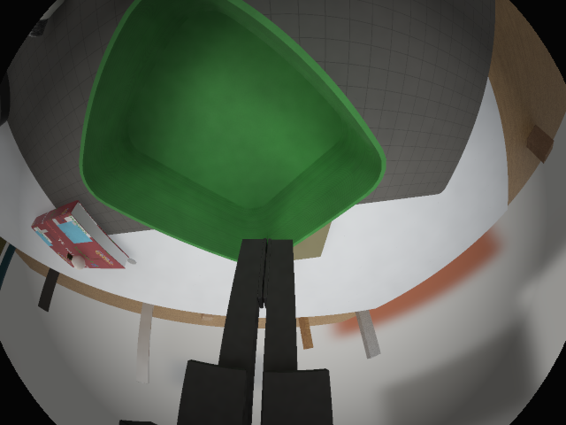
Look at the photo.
Input: What's the lateral misalignment of the spot at pixel (374, 114) relative to the jaws, in m?
Output: Around 0.089 meters to the right.
Input: Can you tell how far the book is from the camera, in m?
Output: The camera is 0.168 meters from the book.
Input: How far away is the bulb @ (76, 261) from the hand's fingertips, in m?
Output: 0.350 meters.
Input: Follow the gripper's pointing line: does it get within 0.03 meters of the bin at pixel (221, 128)?
Output: no
Input: Is the book on the gripper's right or left side?
Output: My answer: left.
Input: Do you need to move left to be aligned with the spot at pixel (156, 186)?
Output: yes
Input: What's the depth of the spot at pixel (156, 186) in this frame, in m?
Output: Approximately 0.131 meters.
